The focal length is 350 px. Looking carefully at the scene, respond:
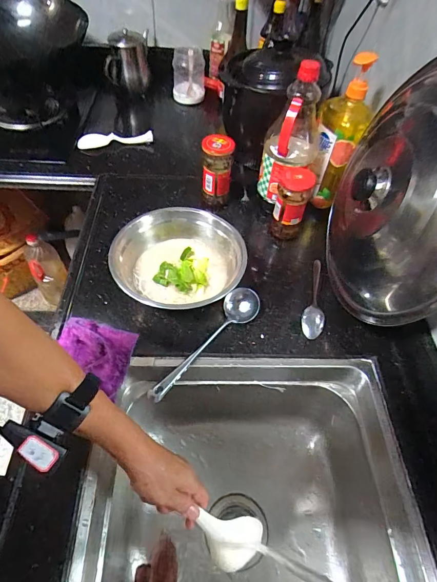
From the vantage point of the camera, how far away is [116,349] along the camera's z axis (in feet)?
1.80

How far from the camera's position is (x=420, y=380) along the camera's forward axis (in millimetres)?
513

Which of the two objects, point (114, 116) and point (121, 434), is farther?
point (114, 116)

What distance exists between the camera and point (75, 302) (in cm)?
61.1

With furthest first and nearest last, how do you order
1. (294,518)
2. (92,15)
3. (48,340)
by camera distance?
1. (92,15)
2. (294,518)
3. (48,340)

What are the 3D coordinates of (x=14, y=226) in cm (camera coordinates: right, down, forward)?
(-70.6, -22.3, 120.6)

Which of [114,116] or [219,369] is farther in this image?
[114,116]

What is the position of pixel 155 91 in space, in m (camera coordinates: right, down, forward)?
(-0.196, -0.617, 1.078)

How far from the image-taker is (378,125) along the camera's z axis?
0.58 meters

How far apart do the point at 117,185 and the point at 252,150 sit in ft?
1.10

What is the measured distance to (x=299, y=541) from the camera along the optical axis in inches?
23.61

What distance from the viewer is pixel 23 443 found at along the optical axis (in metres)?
0.35

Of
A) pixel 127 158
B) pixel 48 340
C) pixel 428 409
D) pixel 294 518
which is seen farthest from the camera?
pixel 127 158

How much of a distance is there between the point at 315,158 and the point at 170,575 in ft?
2.57

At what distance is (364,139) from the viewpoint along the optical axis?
0.62 m

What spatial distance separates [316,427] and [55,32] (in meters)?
1.25

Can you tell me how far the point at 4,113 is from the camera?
91.5 centimetres

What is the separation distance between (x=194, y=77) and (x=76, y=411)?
1.00 metres

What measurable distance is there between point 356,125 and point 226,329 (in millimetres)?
444

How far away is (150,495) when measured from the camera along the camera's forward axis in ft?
1.30

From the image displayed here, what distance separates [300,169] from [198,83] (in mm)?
595

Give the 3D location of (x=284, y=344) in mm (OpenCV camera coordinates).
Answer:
(111, 90, 589)
